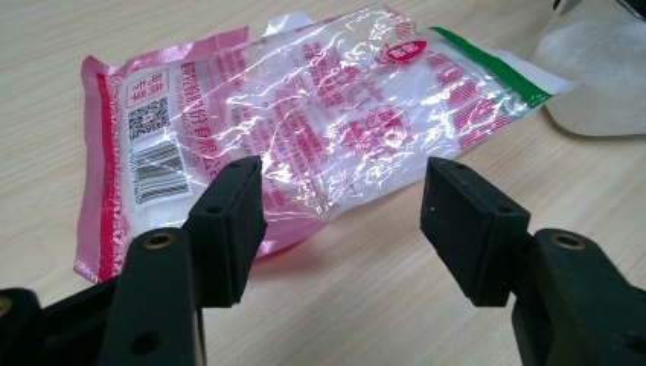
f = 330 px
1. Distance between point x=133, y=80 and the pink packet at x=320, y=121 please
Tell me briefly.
Estimated: 11.2cm.
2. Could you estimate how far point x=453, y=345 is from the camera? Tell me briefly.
That's 13.1cm.
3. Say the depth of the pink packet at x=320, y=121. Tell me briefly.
Looks like 16.6cm.
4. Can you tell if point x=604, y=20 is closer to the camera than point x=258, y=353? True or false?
False
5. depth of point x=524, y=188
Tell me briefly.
17.0cm from the camera.
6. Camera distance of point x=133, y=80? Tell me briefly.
Roughly 18.7cm.
